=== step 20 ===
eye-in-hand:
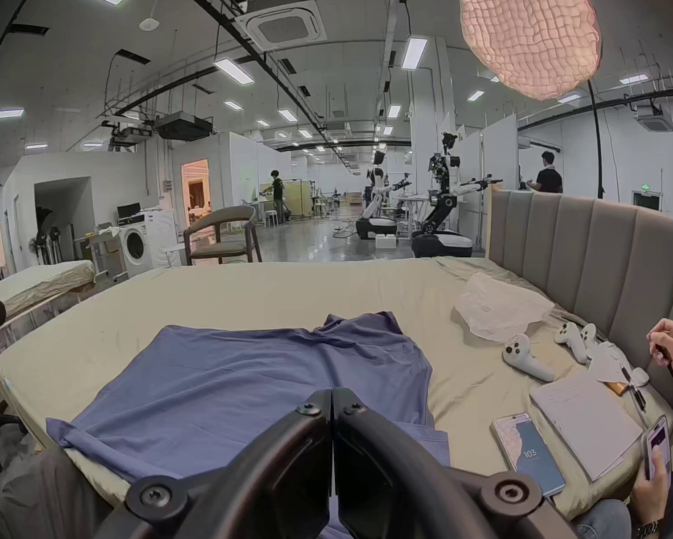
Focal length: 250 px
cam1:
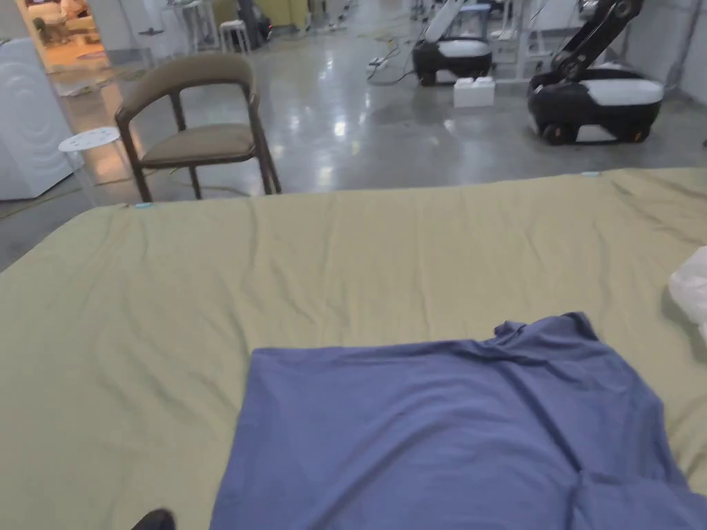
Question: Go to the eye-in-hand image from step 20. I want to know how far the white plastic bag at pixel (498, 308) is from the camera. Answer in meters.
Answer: about 0.54 m

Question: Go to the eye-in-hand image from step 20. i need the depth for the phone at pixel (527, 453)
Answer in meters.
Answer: about 0.22 m

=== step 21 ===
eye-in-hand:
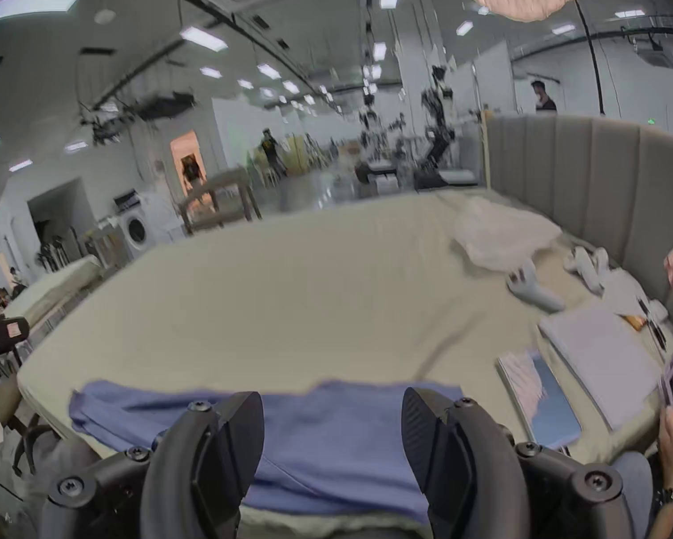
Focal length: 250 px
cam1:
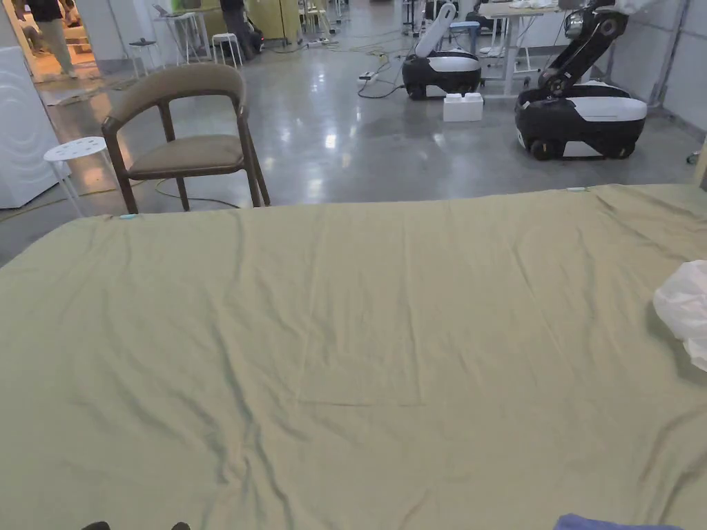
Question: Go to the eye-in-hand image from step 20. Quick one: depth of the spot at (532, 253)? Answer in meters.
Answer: about 0.77 m

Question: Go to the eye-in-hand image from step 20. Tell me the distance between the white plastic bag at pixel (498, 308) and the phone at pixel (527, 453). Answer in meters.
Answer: about 0.38 m

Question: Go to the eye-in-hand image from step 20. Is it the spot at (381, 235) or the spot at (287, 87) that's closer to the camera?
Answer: the spot at (381, 235)

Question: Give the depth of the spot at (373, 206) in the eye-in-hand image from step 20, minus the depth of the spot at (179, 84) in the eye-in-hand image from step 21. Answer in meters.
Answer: -0.90 m

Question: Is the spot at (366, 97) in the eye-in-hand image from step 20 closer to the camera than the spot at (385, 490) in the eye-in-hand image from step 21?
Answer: no

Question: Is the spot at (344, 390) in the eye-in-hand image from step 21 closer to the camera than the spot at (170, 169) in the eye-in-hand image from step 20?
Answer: yes

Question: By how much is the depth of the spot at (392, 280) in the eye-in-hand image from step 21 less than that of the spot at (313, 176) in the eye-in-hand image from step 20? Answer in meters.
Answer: 7.27 m

